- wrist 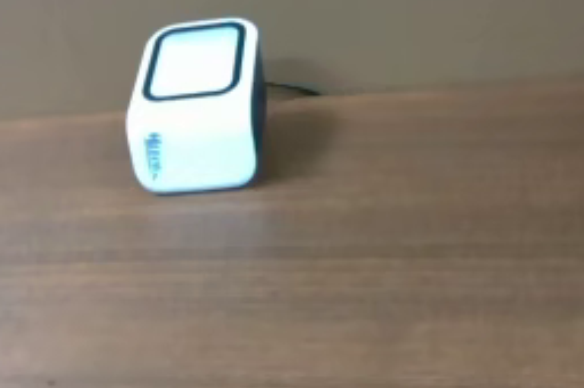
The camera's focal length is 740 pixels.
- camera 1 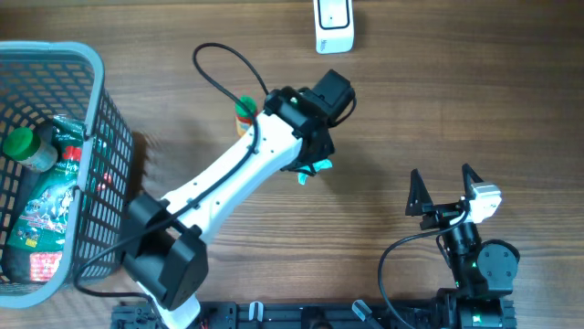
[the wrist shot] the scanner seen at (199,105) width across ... 3.7 in
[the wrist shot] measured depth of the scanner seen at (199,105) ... 19.8 in
